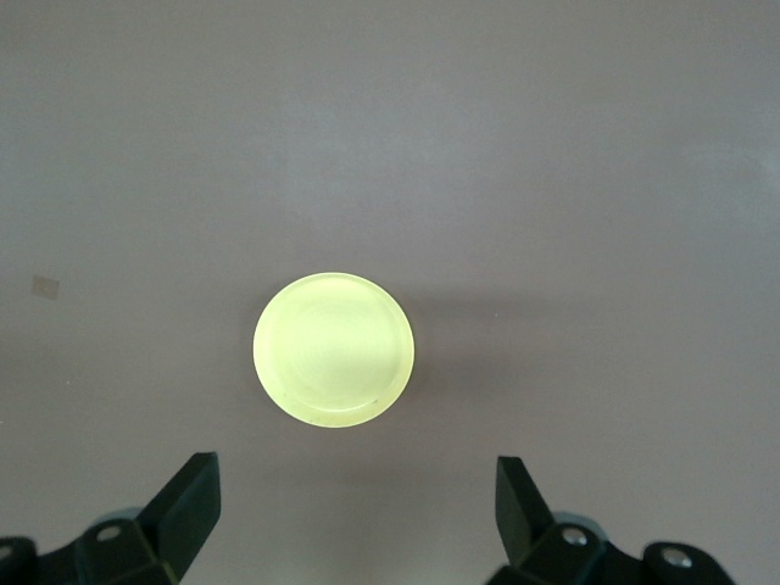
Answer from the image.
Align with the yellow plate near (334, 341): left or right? Left
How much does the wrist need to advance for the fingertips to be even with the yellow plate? Approx. 39.5 cm
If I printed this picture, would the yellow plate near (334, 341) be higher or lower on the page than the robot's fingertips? Higher
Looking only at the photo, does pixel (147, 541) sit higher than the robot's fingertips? No
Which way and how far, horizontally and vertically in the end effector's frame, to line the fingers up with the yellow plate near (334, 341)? Left: 5.5 cm, down: 4.2 cm
